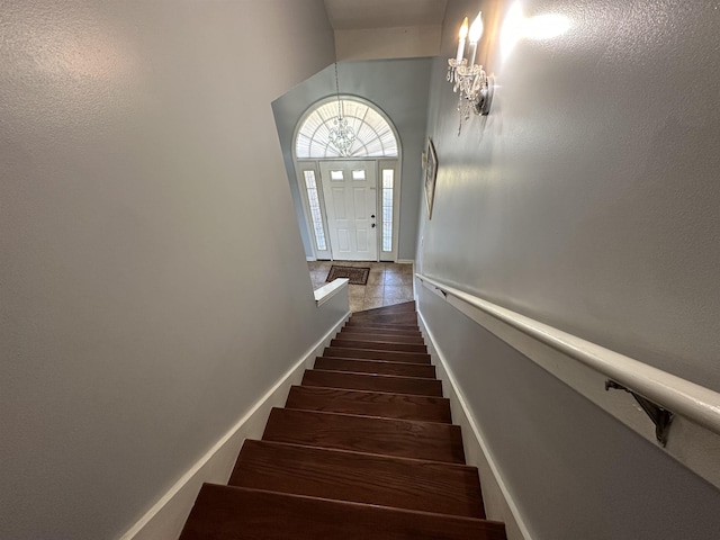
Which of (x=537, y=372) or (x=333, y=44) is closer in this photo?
(x=537, y=372)

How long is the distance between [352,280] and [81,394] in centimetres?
474

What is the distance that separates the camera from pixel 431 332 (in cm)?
257

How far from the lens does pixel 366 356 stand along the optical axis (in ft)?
8.42

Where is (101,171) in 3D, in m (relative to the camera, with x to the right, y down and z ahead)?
(-0.59, -0.23, 0.67)

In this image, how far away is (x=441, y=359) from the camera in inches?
77.6

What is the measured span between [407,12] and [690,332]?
3.24 meters

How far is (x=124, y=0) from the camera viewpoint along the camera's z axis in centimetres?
71

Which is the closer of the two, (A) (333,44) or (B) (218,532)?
(B) (218,532)

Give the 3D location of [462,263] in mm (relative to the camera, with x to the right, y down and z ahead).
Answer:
(580, -35, 1647)

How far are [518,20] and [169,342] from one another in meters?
1.47

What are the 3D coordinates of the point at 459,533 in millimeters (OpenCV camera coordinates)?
(304, 806, 894)

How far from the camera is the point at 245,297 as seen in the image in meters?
1.29

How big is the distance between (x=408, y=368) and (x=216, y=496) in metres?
1.46

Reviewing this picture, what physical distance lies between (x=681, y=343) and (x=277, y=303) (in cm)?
152

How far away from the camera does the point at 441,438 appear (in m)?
1.35

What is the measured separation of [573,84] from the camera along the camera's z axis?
0.61 meters

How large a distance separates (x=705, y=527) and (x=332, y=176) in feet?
17.0

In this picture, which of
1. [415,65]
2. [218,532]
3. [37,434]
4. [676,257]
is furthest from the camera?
[415,65]

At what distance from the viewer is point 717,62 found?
0.33 meters

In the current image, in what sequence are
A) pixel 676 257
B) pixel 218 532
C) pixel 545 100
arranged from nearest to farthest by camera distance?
pixel 676 257 → pixel 545 100 → pixel 218 532

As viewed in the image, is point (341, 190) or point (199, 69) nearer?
point (199, 69)

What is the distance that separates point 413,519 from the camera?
93 cm
